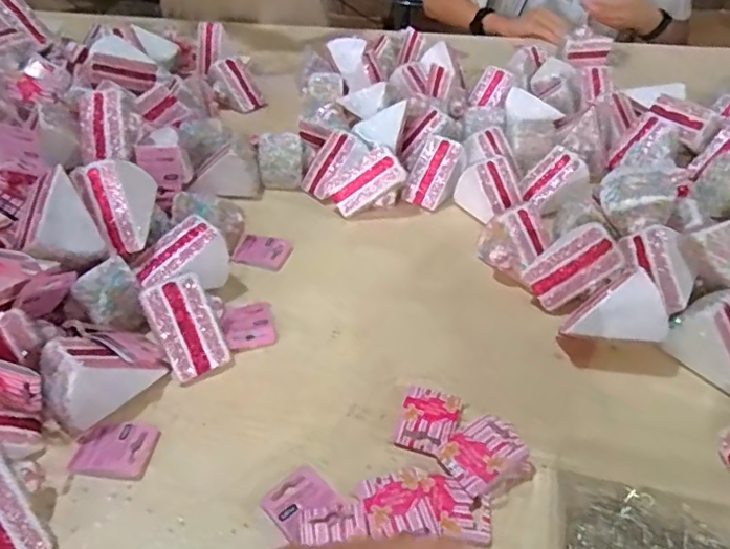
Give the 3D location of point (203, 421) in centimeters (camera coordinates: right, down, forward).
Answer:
(-12.8, 11.7, 46.7)

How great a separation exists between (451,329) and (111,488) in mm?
315

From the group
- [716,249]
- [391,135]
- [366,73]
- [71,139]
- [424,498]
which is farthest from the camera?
[366,73]

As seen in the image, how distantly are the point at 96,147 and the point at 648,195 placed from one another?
566 mm

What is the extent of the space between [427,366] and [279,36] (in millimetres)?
848

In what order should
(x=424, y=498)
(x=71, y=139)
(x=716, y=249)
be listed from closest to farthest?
(x=424, y=498), (x=716, y=249), (x=71, y=139)

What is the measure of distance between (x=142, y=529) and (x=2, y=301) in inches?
7.90

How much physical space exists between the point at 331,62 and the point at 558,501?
69.8 cm

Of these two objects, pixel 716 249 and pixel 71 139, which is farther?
pixel 71 139

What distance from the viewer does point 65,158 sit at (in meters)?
0.607

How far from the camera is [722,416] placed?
49.1 centimetres

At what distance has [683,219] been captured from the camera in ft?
1.981

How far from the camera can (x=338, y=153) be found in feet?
2.289

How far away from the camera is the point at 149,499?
419mm

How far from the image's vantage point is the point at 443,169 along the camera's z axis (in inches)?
27.52

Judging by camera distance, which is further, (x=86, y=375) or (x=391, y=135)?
(x=391, y=135)

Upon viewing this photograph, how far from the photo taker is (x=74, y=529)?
0.406m

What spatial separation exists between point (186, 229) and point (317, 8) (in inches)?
32.54

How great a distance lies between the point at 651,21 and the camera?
121.3 centimetres

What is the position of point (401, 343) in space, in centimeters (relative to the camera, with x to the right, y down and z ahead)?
(3.4, 6.3, 54.1)

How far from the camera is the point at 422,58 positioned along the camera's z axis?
914 mm

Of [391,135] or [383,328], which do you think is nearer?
[383,328]

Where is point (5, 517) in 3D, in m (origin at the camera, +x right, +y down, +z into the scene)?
(-0.227, 0.153, 0.373)
